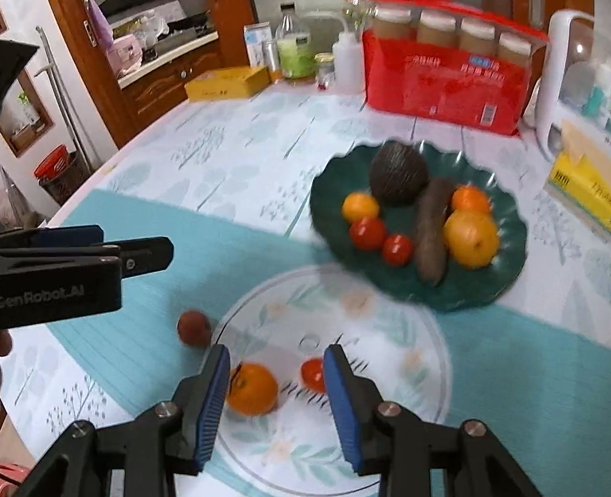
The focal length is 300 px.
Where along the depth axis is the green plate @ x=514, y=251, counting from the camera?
About 24.2 cm
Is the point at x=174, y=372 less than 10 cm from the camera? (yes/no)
No
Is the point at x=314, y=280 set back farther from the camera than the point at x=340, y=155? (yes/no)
No
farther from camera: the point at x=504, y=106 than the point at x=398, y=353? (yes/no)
Yes
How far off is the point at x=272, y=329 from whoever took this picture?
About 24.1 cm
